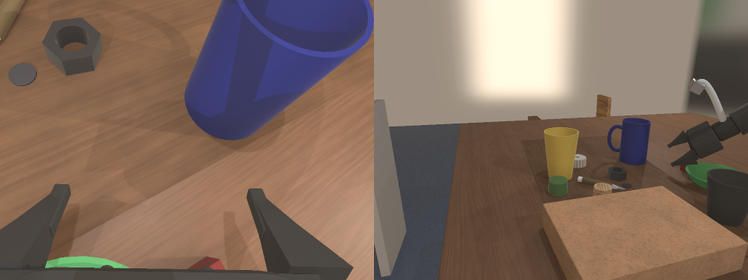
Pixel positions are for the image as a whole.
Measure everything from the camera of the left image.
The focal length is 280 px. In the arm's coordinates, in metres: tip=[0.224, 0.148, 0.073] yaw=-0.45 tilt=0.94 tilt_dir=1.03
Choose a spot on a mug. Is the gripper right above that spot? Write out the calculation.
Mug: at (260, 61)
Going straight down, the gripper lands at: (151, 202)
Offset right in the image ≈ 0.041 m
Offset up in the image ≈ 0.054 m
Image right, in the arm's axes = (cos(yaw), sin(yaw)) = (cos(-0.45), sin(-0.45)) = (0.900, -0.435)
Image up, in the arm's axes = (-sin(yaw), cos(yaw)) = (0.435, 0.900)
Move = offset right × image right + offset up × image up = 0.041 × (0.900, -0.435) + 0.054 × (0.435, 0.900) = (0.060, 0.031) m
Target = tip + move = (0.224, 0.148) + (0.060, 0.031) = (0.284, 0.179) m
Length of the move = √(0.060² + 0.031²) = 0.068 m
Lined up (within 0.02 m)? 0.068 ≥ 0.02, so no
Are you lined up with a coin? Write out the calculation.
Coin: at (22, 74)
Going straight down, the gripper lands at: (151, 202)
Offset right in the image ≈ -0.104 m
Offset up in the image ≈ 0.092 m
Image right, in the arm's axes = (cos(yaw), sin(yaw)) = (cos(-0.45), sin(-0.45)) = (0.900, -0.435)
Image up, in the arm's axes = (-sin(yaw), cos(yaw)) = (0.435, 0.900)
Move = offset right × image right + offset up × image up = -0.104 × (0.900, -0.435) + 0.092 × (0.435, 0.900) = (-0.054, 0.128) m
Target = tip + move = (0.224, 0.148) + (-0.054, 0.128) = (0.170, 0.276) m
Length of the move = √((-0.054)² + 0.128²) = 0.139 m
Lined up (within 0.02 m)? 0.139 ≥ 0.02, so no
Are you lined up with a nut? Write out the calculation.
Nut: at (69, 36)
Going straight down, the gripper lands at: (151, 202)
Offset right in the image ≈ -0.074 m
Offset up in the image ≈ 0.128 m
Image right, in the arm's axes = (cos(yaw), sin(yaw)) = (cos(-0.45), sin(-0.45)) = (0.900, -0.435)
Image up, in the arm's axes = (-sin(yaw), cos(yaw)) = (0.435, 0.900)
Move = offset right × image right + offset up × image up = -0.074 × (0.900, -0.435) + 0.128 × (0.435, 0.900) = (-0.011, 0.147) m
Target = tip + move = (0.224, 0.148) + (-0.011, 0.147) = (0.213, 0.295) m
Length of the move = √((-0.011)² + 0.147²) = 0.147 m
Lined up (within 0.02 m)? 0.147 ≥ 0.02, so no
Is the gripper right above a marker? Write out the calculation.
Marker: at (8, 10)
Going straight down, the gripper lands at: (151, 202)
Offset right in the image ≈ -0.123 m
Offset up in the image ≈ 0.145 m
Image right, in the arm's axes = (cos(yaw), sin(yaw)) = (cos(-0.45), sin(-0.45)) = (0.900, -0.435)
Image up, in the arm's axes = (-sin(yaw), cos(yaw)) = (0.435, 0.900)
Move = offset right × image right + offset up × image up = -0.123 × (0.900, -0.435) + 0.145 × (0.435, 0.900) = (-0.048, 0.184) m
Target = tip + move = (0.224, 0.148) + (-0.048, 0.184) = (0.176, 0.332) m
Length of the move = √((-0.048)² + 0.184²) = 0.190 m
Lined up (within 0.02 m)? 0.190 ≥ 0.02, so no
